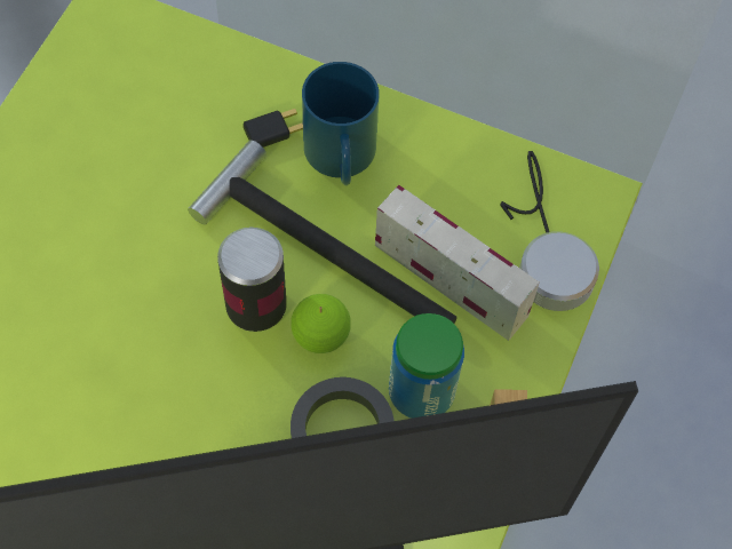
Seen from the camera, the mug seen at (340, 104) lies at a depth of 1.51 m.
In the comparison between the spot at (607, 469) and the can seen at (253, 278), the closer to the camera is the can seen at (253, 278).
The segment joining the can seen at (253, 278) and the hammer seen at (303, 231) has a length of 0.15 m.
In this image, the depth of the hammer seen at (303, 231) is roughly 1.44 m.
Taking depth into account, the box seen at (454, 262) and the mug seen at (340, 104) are 0.27 m apart.
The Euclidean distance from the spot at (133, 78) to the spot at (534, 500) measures 0.74 m.
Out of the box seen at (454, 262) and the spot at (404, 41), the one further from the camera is the spot at (404, 41).
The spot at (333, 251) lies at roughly 1.43 m from the camera.
